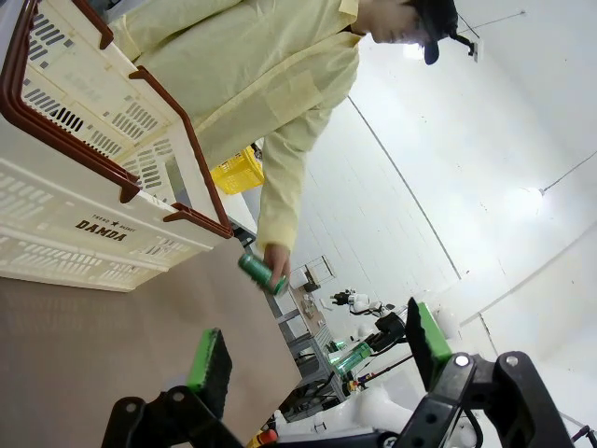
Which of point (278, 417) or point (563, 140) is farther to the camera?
point (563, 140)

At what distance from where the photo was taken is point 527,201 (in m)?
3.96

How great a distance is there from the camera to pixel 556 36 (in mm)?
3352

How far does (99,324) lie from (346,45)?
82.3 centimetres

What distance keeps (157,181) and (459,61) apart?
17.005ft

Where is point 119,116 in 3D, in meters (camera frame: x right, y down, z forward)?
(-0.289, -0.182, 0.469)

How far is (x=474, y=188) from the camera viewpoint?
4.20 meters

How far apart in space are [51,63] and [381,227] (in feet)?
14.61

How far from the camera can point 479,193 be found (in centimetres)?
417.1

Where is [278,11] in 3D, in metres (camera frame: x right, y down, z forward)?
(-0.049, -0.496, 0.660)

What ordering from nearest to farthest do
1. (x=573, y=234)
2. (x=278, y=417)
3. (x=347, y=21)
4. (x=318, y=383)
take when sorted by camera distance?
1. (x=347, y=21)
2. (x=278, y=417)
3. (x=318, y=383)
4. (x=573, y=234)

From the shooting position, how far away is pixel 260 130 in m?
0.88

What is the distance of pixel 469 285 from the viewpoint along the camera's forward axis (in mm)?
4153

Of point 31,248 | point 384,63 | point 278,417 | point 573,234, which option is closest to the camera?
point 31,248

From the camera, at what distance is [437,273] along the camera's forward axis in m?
4.28

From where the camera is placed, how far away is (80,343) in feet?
1.12

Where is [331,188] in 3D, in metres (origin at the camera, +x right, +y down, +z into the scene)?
(0.447, -0.584, 4.735)

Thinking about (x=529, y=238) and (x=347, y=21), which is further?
(x=529, y=238)

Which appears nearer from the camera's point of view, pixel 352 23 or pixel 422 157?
pixel 352 23

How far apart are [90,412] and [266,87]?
762 mm

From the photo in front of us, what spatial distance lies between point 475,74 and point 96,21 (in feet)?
17.15

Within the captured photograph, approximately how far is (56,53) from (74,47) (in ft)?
0.09

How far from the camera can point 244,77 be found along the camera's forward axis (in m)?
0.75
